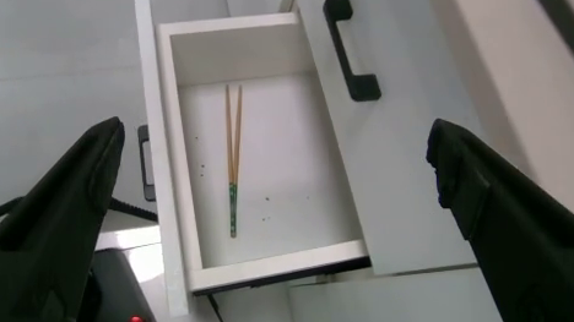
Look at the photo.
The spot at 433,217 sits 28.6 cm from the camera.
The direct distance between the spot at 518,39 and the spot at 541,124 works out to 4.6 cm.
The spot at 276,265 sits 41.9 cm from the camera.
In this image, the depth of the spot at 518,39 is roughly 20.4 cm.
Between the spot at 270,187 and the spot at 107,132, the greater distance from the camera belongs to the spot at 270,187.
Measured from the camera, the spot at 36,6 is 101.7 cm away.
